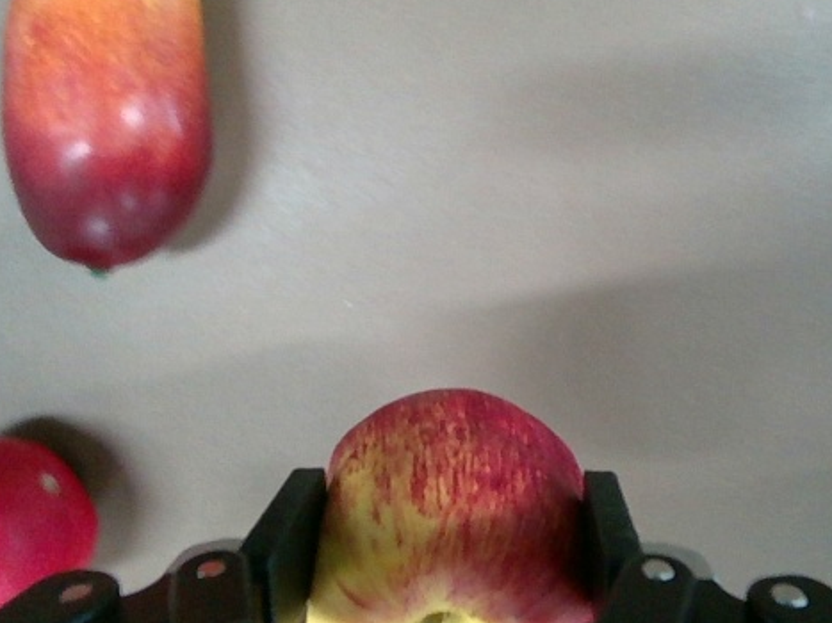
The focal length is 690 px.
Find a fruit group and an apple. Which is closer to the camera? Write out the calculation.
Fruit group: pixel (9, 517), depth ~ 24.3 cm
Apple: pixel (448, 579), depth ~ 12.8 cm
Comparison: 12.8 < 24.3
Closer: apple
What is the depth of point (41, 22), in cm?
21.1
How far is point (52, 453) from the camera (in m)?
0.29
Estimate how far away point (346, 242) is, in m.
0.28
